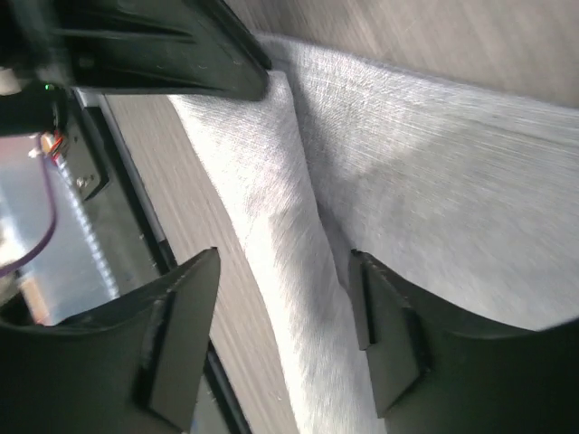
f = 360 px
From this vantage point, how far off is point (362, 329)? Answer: Approx. 5.5 in.
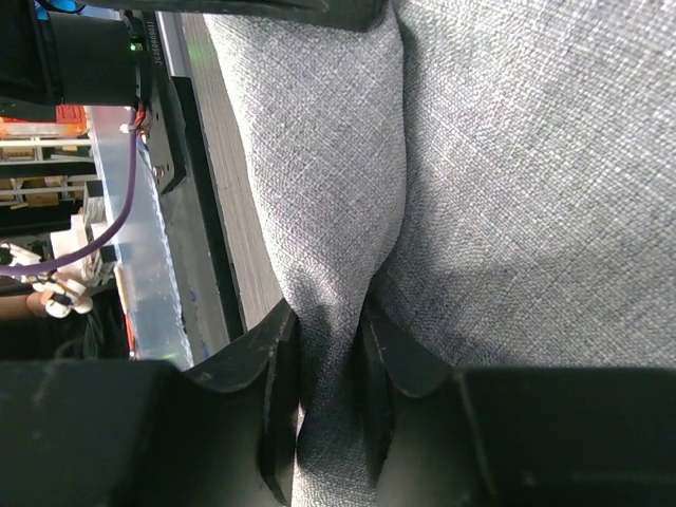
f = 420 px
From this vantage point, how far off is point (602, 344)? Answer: Approx. 3.4 in.
